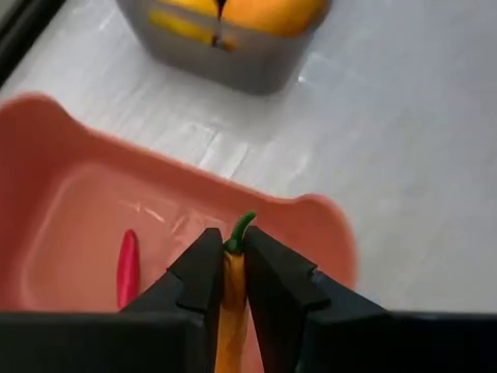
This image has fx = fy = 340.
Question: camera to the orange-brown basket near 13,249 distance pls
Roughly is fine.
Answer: About 23 centimeters.

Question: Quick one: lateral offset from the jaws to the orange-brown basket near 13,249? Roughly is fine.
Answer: Around 14 centimeters to the left.

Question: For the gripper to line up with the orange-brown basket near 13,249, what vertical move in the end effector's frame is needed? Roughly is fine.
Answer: 6 centimeters down in the wrist view.

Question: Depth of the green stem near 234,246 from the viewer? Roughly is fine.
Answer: 10 centimeters, roughly.

